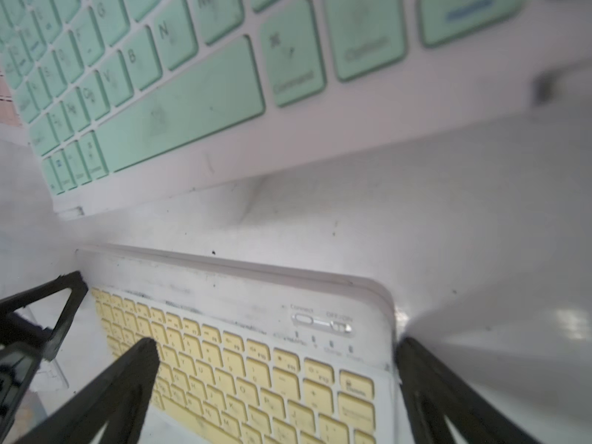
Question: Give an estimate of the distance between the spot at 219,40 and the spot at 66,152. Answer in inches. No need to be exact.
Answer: approximately 4 inches

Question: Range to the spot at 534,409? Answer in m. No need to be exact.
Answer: approximately 0.09 metres

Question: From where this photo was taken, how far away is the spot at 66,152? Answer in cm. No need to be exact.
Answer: approximately 11 centimetres

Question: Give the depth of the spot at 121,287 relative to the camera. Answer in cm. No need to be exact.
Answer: approximately 17 centimetres

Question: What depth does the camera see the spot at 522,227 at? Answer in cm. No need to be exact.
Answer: approximately 8 centimetres

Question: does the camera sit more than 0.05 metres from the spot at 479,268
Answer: yes

